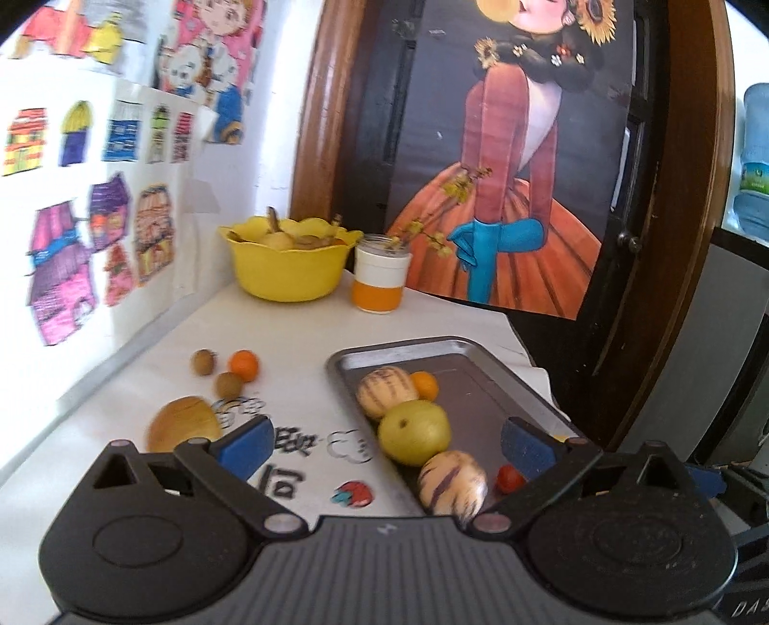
What depth would a depth sensor at the camera report for the yellow-green pear at pixel (413, 432) (inches)? Answer in a sentence.
=> Its depth is about 9.8 inches.
1.6 inches of clearance, enough for the white-and-orange cup at pixel (381, 281)? Answer yes or no.
=> no
i need the depth for the cherry tomato at pixel (509, 480)
Answer in inches. Tell me briefly.
=> Close to 10.0 inches.
Could you work out the distance between the metal tray at pixel (486, 379) and the brown pear at pixel (185, 423) (inches)? Tell me briefly.
=> About 12.6 inches.
Is the brown pear at pixel (185, 423) nearer to the camera than the metal tray at pixel (486, 379), or the other way round? Answer in a sentence.
=> That would be the brown pear.
Guess the length of the white-and-orange cup at pixel (381, 281). Answer in inches. Tell me briefly.
=> Maybe 4.5 inches.
